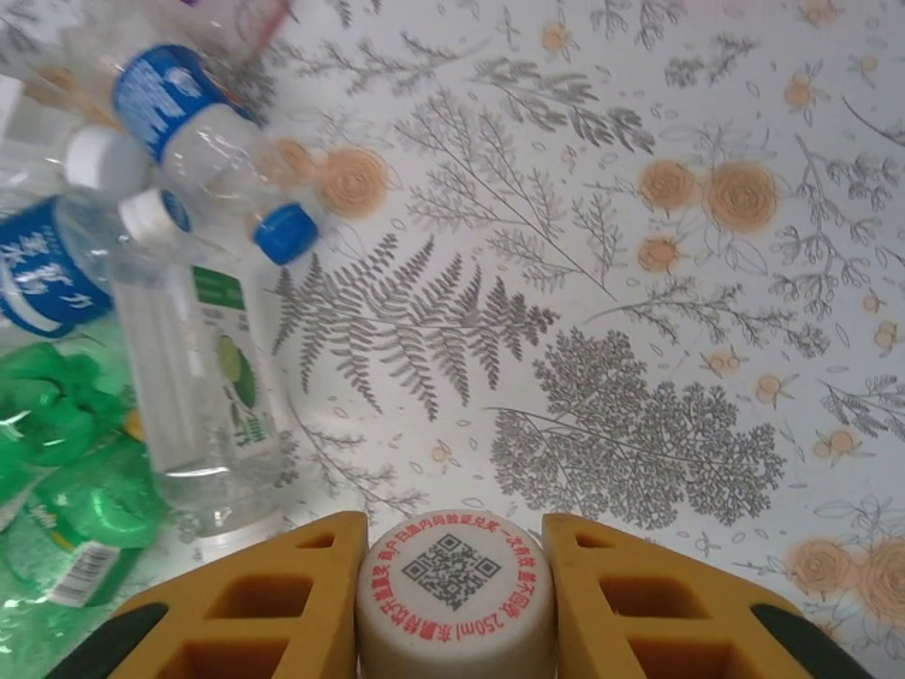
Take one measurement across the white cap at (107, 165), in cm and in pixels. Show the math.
Real size ≈ 3.2 cm
Edge pixels: (100, 190), (117, 132)
Size in the image = sqrt((117 - 100)^2 + (190 - 132)^2) = 60 px
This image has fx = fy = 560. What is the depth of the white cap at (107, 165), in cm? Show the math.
Depth = focal length * real size / size in the image = 560 * 3.2 / 60 = 29.9 cm
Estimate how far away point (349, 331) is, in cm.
31.1
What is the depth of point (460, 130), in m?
0.314
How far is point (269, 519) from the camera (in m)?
0.269
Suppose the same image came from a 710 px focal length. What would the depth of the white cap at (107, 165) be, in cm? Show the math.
Depth = focal length * real size / size in the image = 710 * 3.2 / 60 = 37.9 cm
